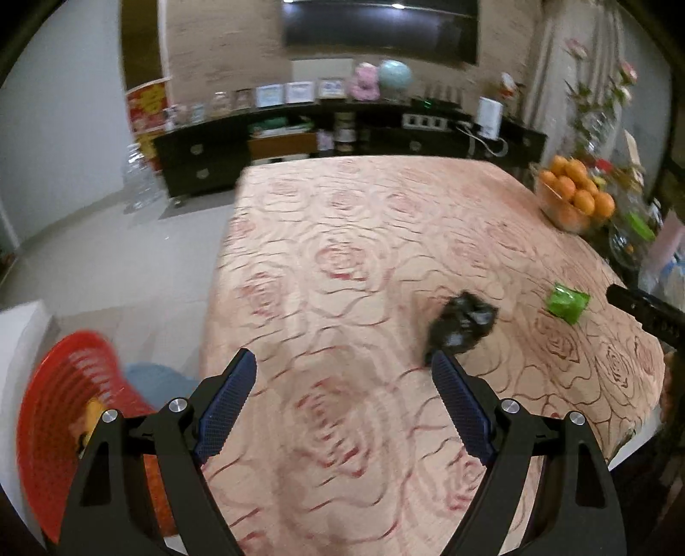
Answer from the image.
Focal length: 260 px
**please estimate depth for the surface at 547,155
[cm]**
Approximately 130.0 cm.

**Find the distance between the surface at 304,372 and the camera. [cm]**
21.0 cm or so.

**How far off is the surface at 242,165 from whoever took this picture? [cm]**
Its depth is about 119.4 cm.

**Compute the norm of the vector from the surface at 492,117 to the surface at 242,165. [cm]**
Estimated: 139.0 cm.

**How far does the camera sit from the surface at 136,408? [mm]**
Maybe 138 mm.

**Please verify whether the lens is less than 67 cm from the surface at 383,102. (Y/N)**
N

